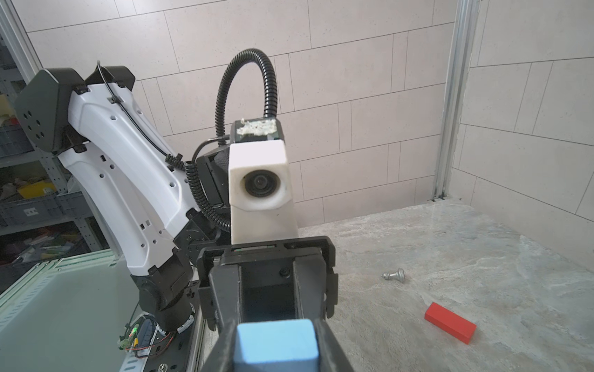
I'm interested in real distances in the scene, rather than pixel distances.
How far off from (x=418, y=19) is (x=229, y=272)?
2.467 ft

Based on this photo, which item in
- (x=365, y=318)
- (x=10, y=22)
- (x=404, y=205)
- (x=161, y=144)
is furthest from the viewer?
(x=404, y=205)

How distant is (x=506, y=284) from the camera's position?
1.537ft

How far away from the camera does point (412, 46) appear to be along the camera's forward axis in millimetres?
667

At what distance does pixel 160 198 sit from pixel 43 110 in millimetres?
165

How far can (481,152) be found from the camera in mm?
663

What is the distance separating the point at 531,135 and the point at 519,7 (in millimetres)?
243

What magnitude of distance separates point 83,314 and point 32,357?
0.098 m

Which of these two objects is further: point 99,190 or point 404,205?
point 404,205

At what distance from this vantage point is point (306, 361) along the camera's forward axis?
7.1 cm

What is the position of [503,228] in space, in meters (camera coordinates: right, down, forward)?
(0.491, 0.096, 0.614)

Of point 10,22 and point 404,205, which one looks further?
point 404,205

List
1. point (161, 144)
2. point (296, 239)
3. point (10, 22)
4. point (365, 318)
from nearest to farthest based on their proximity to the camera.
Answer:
point (296, 239)
point (161, 144)
point (365, 318)
point (10, 22)

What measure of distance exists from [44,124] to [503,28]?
85.3 centimetres

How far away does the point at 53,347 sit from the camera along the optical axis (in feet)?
1.363

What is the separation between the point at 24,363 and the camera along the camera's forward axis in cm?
39.0

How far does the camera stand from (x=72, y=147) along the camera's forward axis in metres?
0.285

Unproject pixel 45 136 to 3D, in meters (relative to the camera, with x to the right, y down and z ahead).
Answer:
(-0.311, -0.057, 0.265)

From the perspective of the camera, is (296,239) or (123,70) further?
(123,70)

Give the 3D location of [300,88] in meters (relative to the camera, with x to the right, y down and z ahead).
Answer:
(0.004, -0.242, 0.654)

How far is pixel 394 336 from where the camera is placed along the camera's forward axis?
1.294 feet

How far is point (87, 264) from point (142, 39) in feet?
2.058

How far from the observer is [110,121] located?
26.2 cm
